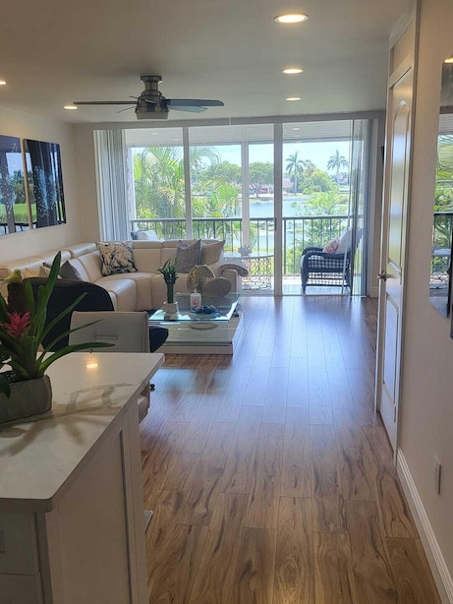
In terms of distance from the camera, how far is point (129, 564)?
5.68 feet

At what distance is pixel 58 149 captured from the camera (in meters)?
7.08

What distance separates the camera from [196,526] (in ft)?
8.33

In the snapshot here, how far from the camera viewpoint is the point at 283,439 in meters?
3.38

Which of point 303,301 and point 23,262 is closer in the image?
point 23,262

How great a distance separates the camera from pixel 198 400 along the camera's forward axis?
4011 mm

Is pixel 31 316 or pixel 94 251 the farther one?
pixel 94 251

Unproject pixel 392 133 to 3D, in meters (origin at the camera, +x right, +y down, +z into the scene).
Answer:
(0.98, -1.00, 3.40)

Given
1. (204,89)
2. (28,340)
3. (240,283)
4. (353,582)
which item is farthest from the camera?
(240,283)

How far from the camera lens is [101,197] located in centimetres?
776

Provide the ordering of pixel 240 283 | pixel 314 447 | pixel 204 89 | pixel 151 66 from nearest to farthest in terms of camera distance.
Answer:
pixel 314 447 → pixel 151 66 → pixel 204 89 → pixel 240 283

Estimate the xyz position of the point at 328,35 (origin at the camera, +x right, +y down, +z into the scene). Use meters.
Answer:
(0.59, -1.54, 3.32)

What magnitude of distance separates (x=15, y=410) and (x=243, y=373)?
10.5ft

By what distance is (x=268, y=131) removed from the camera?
7462 millimetres

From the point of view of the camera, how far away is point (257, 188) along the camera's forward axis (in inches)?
302

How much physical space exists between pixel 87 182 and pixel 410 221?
5797 mm

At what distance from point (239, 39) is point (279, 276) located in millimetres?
4561

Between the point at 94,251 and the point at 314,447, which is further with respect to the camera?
the point at 94,251

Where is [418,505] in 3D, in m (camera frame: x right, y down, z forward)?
(0.84, 0.89, 2.51)

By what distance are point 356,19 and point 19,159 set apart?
416cm

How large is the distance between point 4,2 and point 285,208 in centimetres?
561

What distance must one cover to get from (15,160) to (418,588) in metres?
5.40

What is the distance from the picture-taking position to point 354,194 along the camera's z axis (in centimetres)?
729
